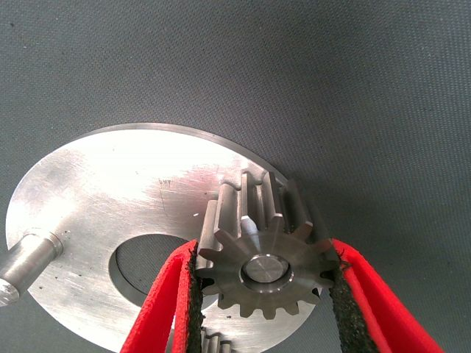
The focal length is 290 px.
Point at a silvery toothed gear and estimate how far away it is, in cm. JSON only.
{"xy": [263, 265], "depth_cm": 8.2}
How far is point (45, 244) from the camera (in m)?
0.10
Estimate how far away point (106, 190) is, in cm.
9.7
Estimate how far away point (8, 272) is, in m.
0.08
